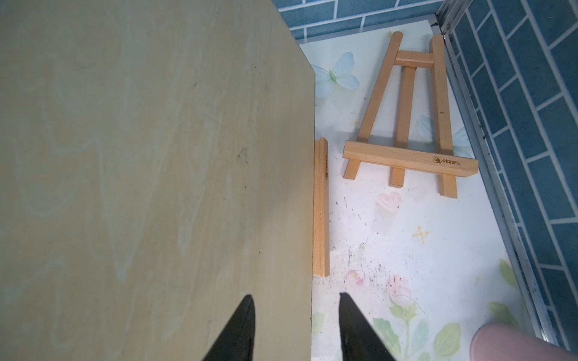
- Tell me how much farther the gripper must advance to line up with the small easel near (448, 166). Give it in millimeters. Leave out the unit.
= 225
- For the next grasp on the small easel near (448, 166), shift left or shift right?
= right
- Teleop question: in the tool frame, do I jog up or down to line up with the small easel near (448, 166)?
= down
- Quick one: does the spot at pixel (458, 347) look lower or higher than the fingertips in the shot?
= lower
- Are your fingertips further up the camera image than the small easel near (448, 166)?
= no
